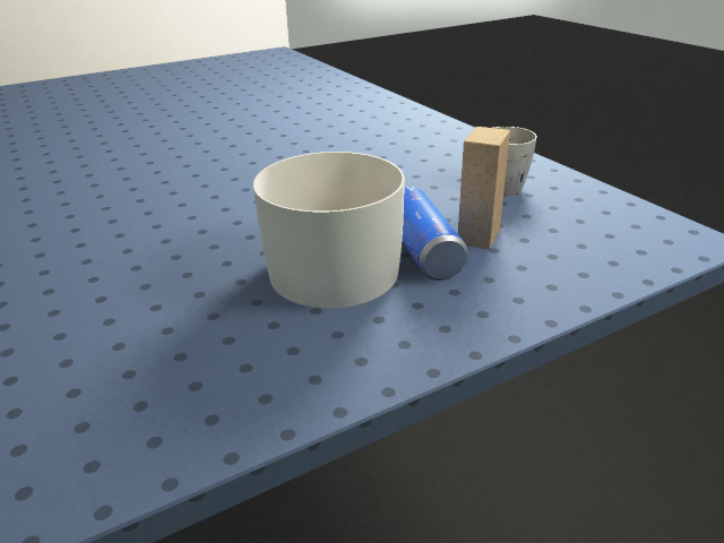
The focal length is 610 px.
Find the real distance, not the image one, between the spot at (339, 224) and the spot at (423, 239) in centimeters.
11
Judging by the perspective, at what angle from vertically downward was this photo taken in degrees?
58
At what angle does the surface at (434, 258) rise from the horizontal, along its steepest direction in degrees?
90
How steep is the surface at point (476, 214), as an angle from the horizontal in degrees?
90
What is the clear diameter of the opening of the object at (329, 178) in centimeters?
15
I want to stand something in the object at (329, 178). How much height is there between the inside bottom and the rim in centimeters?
10
